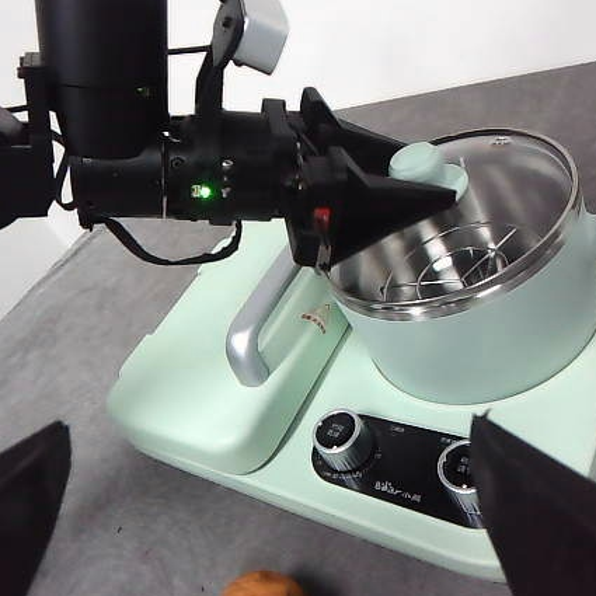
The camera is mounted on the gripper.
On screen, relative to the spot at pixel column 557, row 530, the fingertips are higher.
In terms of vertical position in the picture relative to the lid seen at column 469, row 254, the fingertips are further down.
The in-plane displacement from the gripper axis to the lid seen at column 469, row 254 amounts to 12.6 cm to the right and 5.3 cm down.
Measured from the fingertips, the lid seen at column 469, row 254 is 30.8 cm away.
